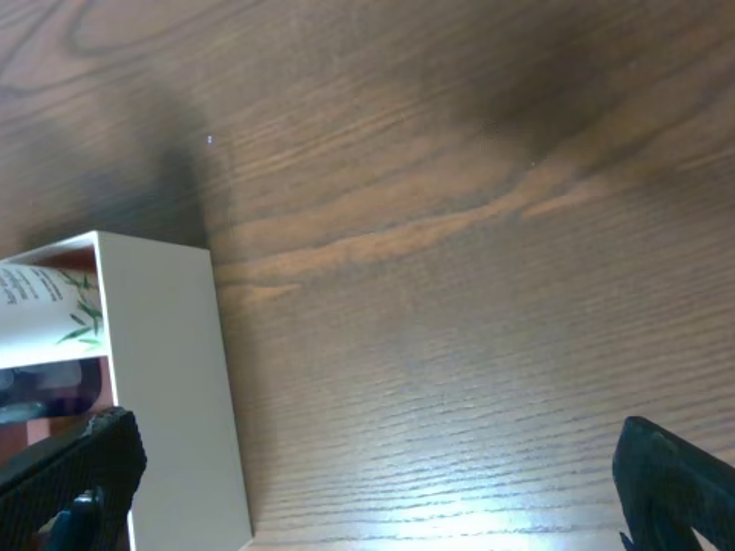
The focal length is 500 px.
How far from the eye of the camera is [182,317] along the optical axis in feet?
0.97

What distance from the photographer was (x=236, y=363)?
32.3cm

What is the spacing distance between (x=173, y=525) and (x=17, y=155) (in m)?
0.33

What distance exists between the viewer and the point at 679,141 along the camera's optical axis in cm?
24.5

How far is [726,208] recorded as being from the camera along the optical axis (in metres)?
0.24

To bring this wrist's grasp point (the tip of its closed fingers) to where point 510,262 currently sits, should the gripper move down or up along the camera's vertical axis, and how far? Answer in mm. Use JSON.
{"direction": "up", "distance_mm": 42}

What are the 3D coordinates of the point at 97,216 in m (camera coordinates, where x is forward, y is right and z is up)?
(0.372, -0.202, 0.044)

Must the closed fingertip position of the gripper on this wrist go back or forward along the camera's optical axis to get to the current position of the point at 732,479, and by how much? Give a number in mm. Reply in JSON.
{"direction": "back", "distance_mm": 25}

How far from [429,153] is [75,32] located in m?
0.31

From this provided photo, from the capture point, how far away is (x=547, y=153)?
26.6 cm

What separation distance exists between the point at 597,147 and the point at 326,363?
0.19 m

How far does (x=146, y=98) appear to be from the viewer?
36.3 cm

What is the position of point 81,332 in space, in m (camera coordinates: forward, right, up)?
(0.256, -0.148, -0.030)

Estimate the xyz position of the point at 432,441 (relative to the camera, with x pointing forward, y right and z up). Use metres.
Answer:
(0.277, 0.036, -0.093)

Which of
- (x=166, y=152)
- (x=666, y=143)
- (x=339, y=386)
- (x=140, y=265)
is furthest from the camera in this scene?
(x=166, y=152)

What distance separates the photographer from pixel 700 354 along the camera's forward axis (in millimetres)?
236

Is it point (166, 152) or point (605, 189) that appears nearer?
point (605, 189)

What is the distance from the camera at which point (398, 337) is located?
0.29 meters

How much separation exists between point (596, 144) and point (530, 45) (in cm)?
6.8

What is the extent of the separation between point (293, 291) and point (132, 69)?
0.711 ft

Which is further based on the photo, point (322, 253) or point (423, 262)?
point (322, 253)

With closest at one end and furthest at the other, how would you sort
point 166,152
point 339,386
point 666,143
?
point 666,143, point 339,386, point 166,152

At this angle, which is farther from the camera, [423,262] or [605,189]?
[423,262]

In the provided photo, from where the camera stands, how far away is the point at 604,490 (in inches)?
9.71

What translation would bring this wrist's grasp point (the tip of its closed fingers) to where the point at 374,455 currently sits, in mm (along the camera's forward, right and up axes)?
(193, 4, -70)

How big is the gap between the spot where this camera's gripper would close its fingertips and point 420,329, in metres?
0.19
